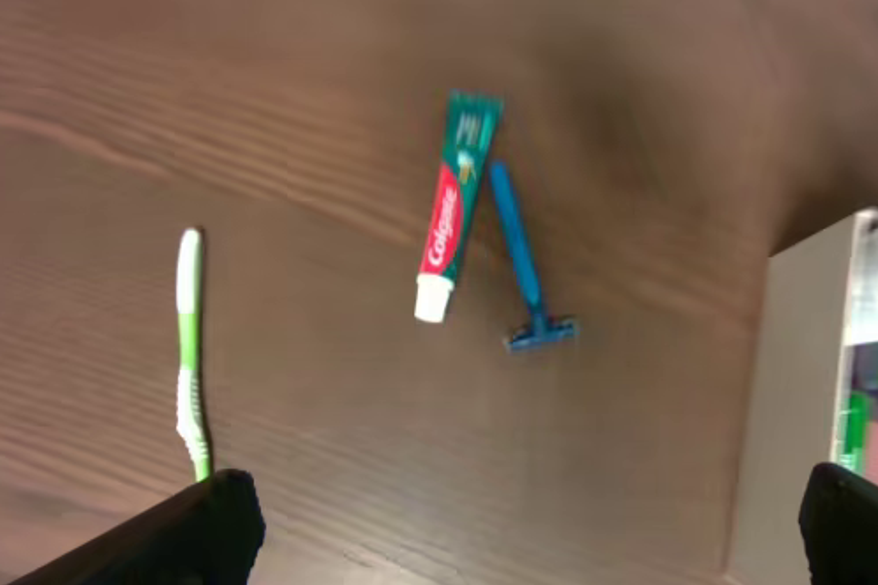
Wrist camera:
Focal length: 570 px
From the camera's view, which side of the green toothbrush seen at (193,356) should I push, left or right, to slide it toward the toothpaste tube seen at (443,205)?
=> left
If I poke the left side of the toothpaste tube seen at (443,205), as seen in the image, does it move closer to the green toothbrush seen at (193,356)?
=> no
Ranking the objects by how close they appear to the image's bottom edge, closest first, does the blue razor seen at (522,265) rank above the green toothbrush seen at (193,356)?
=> no
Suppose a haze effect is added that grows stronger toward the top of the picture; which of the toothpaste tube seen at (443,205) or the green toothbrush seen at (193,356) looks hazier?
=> the toothpaste tube
